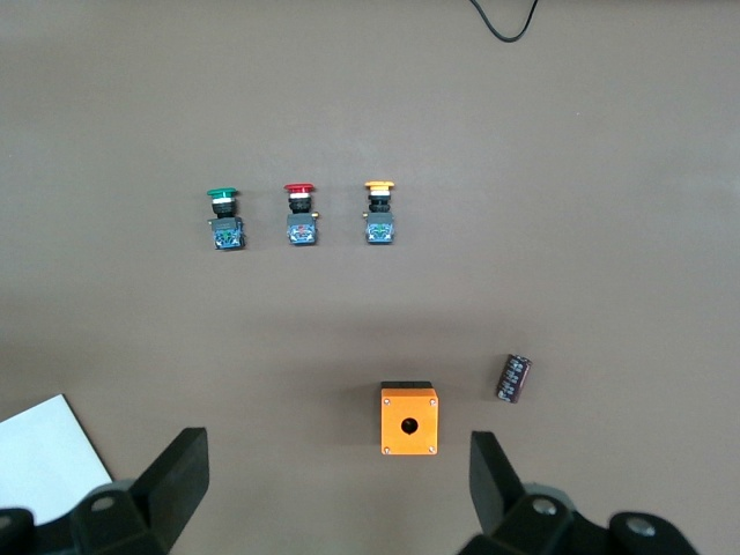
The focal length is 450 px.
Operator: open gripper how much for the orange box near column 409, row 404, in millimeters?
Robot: roughly 73 mm
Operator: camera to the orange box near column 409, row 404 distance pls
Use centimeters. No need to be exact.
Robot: roughly 57 cm
